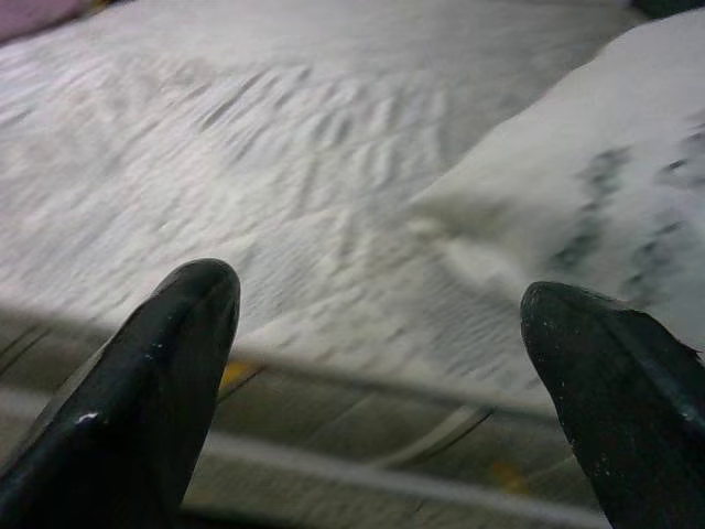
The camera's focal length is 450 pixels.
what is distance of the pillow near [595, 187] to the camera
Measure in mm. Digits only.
273
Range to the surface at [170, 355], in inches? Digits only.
2.6
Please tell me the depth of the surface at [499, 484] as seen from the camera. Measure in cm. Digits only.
29.2
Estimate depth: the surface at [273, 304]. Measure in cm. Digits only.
31.7
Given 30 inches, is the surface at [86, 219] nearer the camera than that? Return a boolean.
True
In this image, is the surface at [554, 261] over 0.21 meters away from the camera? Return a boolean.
True
